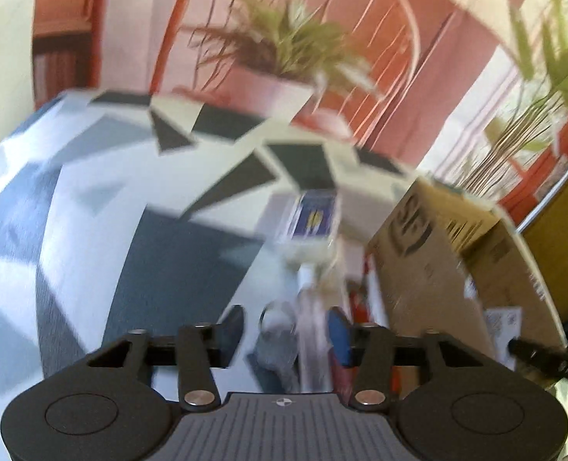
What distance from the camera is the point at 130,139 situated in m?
0.310

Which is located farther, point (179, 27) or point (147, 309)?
point (179, 27)

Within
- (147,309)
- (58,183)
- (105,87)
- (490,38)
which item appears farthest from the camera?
(105,87)

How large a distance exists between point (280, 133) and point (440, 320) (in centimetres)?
35.0

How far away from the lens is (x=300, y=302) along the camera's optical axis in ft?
0.732

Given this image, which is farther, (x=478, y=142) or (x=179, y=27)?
(x=478, y=142)

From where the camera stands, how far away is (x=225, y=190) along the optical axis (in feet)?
0.980

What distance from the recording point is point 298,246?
0.775 ft

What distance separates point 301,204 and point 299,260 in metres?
0.057

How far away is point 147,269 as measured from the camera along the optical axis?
0.207 metres

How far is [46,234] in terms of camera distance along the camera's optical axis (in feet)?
0.621

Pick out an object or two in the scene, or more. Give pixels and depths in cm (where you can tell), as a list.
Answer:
- table (96, 221): 21.8 cm
- slim white tube (309, 291): 22.6 cm
- blue-labelled clear case (313, 218)

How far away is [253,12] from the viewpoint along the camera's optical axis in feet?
1.090

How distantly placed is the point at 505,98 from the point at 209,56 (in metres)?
0.524

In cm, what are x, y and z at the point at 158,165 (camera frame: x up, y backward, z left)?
(7.2, -29.2, 13.6)

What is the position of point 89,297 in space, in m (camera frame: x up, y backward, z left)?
(-0.048, -0.173, 0.142)

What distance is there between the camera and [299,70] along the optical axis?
0.403 m

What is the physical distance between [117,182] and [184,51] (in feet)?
0.862
